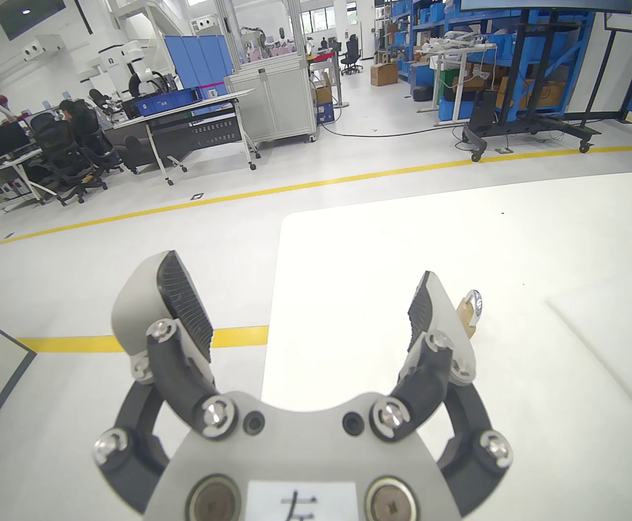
The distance from the camera to point (427,13) is 3.42 meters.
Point (454,210) has a depth from the camera of 0.43 meters.
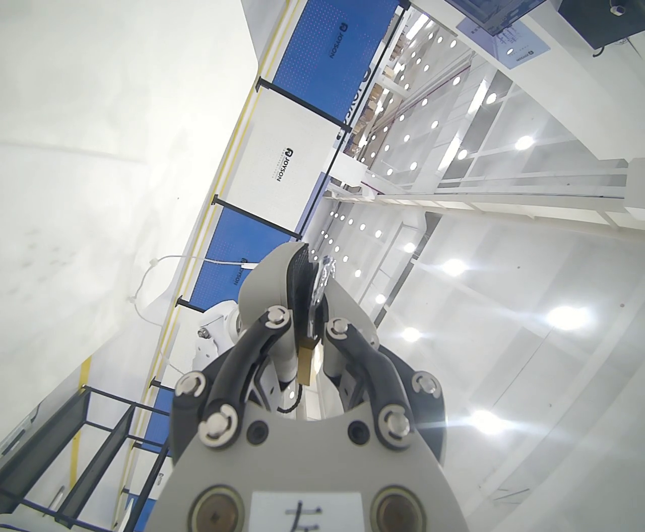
The distance from the camera to point (182,326) is 3.68 meters.
Point (526,472) has a depth from the camera of 3.93 meters.
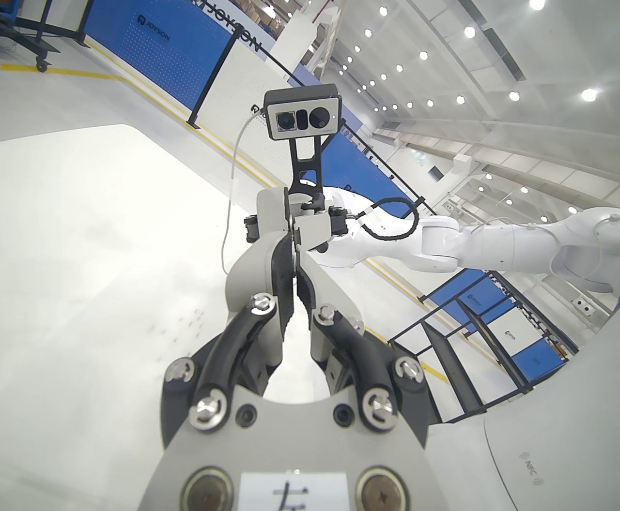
The distance from the camera to point (184,50) is 2.41 meters.
Point (189,233) has a depth from the camera of 0.44 meters.
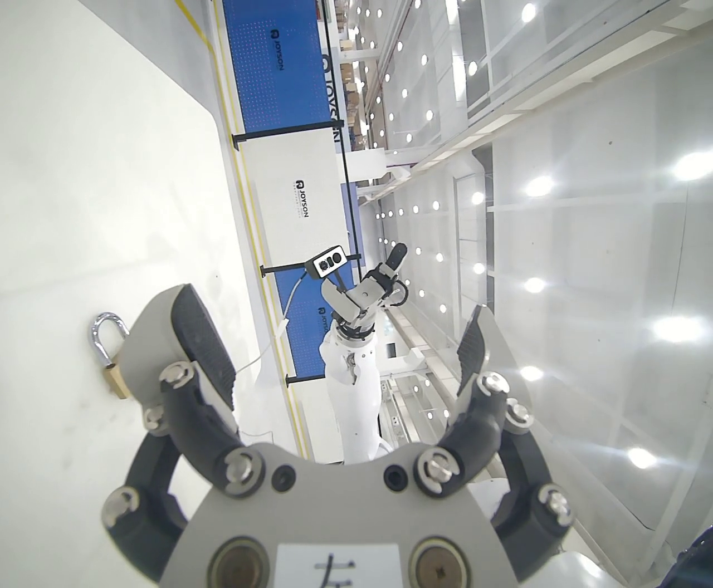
The distance from the camera to point (613,361) is 4.43 meters.
Point (317,209) has a depth from the camera of 3.10 meters.
